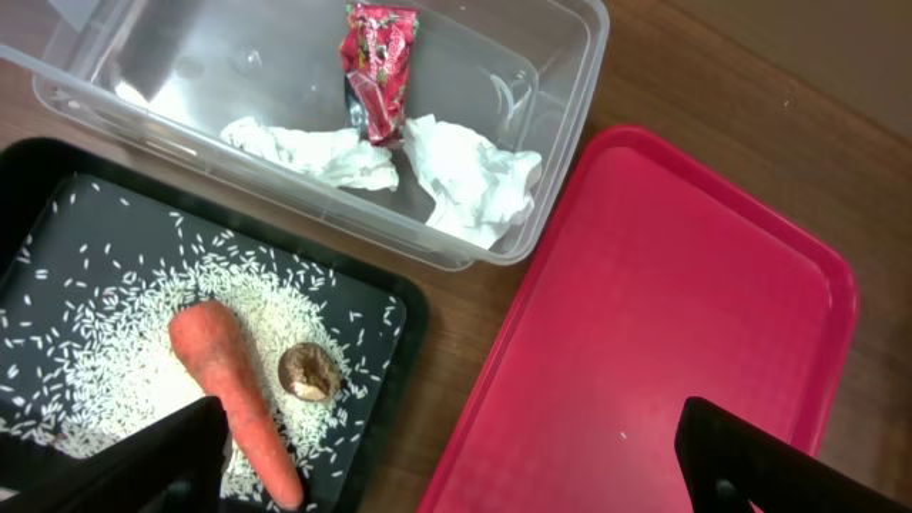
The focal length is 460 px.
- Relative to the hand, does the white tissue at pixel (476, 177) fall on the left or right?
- Right
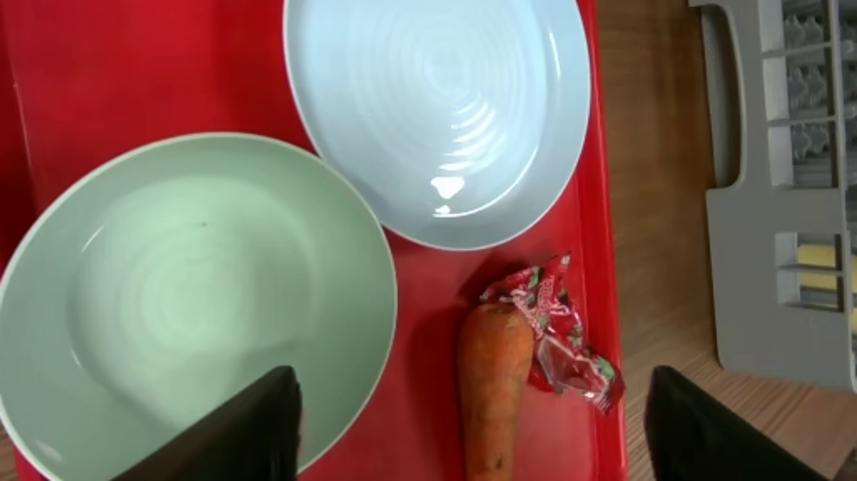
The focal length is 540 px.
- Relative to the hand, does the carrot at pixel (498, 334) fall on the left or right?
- Right
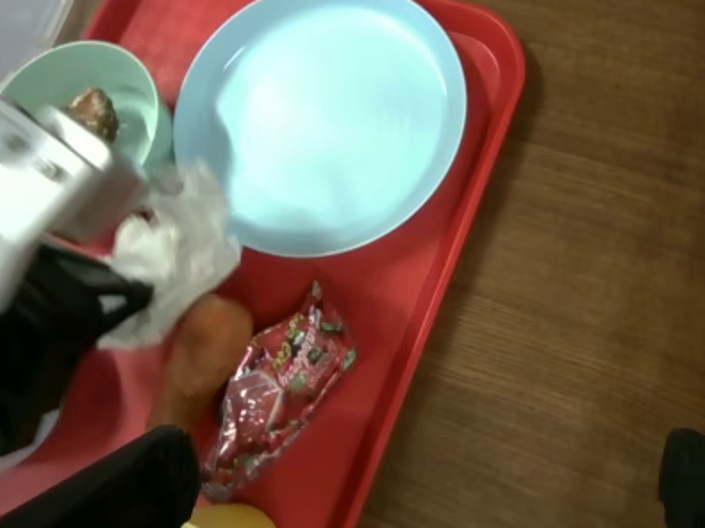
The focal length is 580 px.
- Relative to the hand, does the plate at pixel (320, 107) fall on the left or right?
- Left
